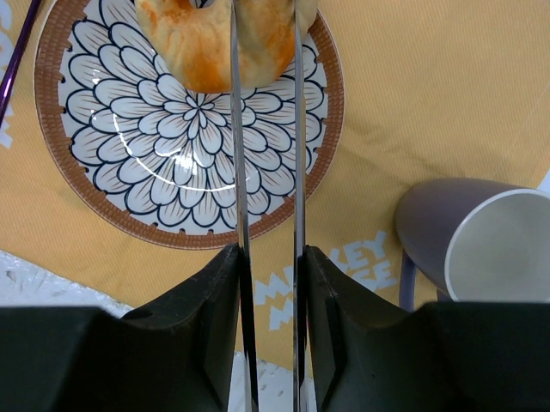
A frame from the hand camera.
**Question:** Which sits closer to the camera, the spot at pixel (333,230) or the plate at (94,172), in this frame? If something is missing from the image, reply "unknown".
**Answer:** The plate at (94,172)

**Question:** Please tell me the depth of the mat at (412,77) as seen from the camera. No need to be exact. If something is missing from the image, reply "unknown".
**Answer:** Approx. 26 centimeters

**Question:** Where in the image can you see the bread? If something is missing from the image, reply "unknown".
**Answer:** (206,42)

**Question:** What's the camera's distance to the spot at pixel (18,92)? No need to be exact.
**Answer:** Approx. 25 centimeters

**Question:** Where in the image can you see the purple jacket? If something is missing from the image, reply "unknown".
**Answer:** unknown

